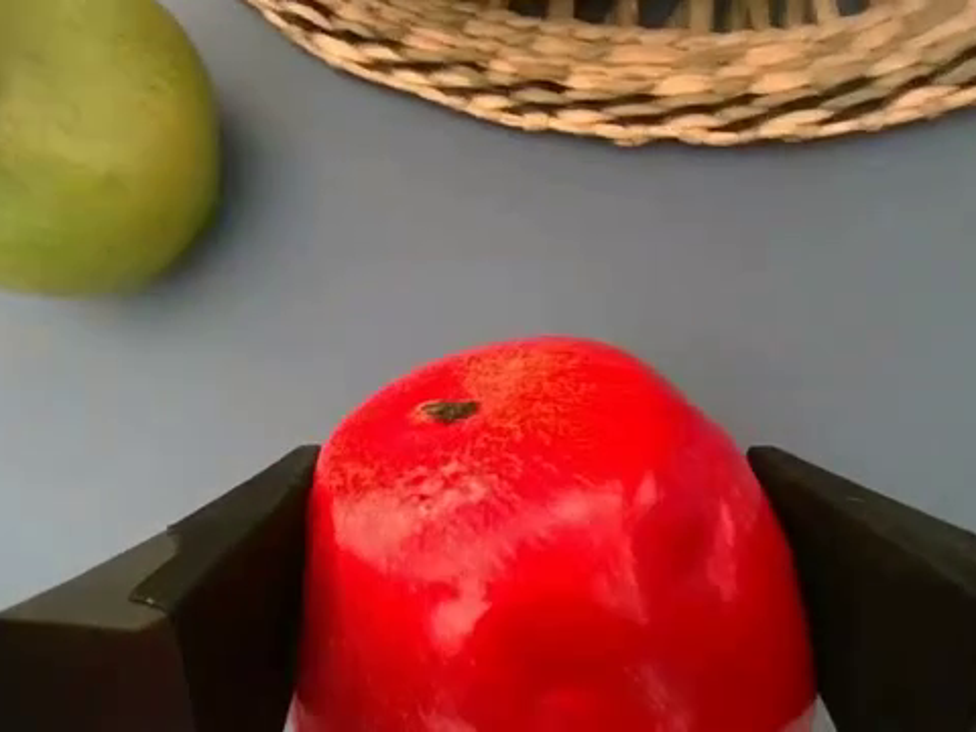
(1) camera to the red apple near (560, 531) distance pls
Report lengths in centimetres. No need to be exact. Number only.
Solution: 7
